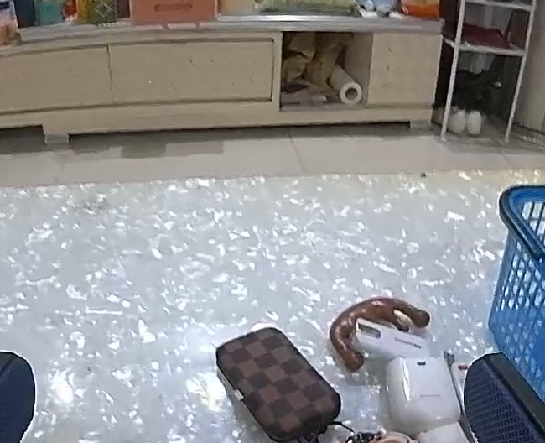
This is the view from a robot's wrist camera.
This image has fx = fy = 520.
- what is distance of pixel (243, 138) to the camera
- Looks like 181.3cm.
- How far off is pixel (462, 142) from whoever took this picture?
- Roughly 188.0cm from the viewpoint.
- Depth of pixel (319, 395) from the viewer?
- Approximately 36.3cm.
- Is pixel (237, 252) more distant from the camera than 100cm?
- no
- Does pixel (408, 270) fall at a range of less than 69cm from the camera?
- yes
